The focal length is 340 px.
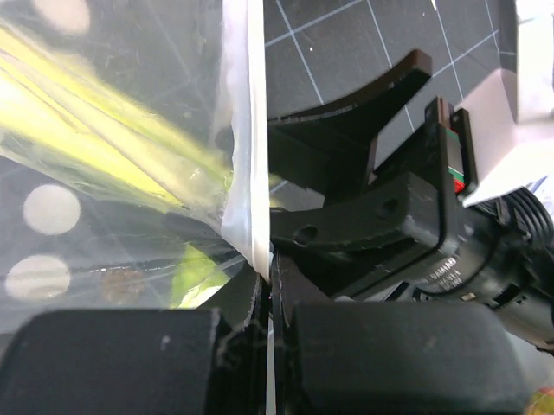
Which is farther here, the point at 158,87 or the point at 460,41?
the point at 460,41

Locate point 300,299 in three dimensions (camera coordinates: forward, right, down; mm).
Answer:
(86, 6, 23)

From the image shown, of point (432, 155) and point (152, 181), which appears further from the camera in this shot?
point (152, 181)

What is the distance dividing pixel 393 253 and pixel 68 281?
0.209 metres

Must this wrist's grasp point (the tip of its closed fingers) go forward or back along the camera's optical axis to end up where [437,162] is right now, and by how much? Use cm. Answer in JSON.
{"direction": "back", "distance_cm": 2.8}

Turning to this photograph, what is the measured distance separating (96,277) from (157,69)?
15.2 centimetres

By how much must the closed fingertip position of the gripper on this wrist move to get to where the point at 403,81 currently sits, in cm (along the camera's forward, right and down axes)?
(0.3, 6.0, -7.6)

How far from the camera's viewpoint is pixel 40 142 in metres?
0.202

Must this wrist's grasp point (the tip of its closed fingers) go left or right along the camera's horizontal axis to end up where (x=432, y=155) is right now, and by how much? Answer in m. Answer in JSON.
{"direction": "right", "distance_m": 0.062}

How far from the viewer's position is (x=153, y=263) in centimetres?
23.6

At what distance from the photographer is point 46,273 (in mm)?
214

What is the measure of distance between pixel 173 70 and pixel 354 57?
18.0 centimetres

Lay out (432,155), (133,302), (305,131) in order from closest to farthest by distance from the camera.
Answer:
(432,155) < (305,131) < (133,302)

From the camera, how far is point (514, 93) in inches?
4.57

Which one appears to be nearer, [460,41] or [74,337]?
[74,337]

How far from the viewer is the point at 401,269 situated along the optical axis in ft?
0.364

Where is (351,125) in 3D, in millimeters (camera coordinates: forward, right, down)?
(174, 38, -43)

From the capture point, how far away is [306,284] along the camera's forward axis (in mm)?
96

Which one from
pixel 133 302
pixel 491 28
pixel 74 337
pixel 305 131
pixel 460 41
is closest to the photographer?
pixel 74 337

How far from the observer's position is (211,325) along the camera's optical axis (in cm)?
3.5

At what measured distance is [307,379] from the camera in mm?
31

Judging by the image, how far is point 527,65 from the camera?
0.102 meters

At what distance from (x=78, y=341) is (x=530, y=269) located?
176mm

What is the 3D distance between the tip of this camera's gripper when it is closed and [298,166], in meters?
0.073

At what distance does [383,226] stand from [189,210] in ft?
0.511

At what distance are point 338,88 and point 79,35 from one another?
0.710 ft

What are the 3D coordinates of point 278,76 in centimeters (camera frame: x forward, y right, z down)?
(29.1, 0.0, -11.4)
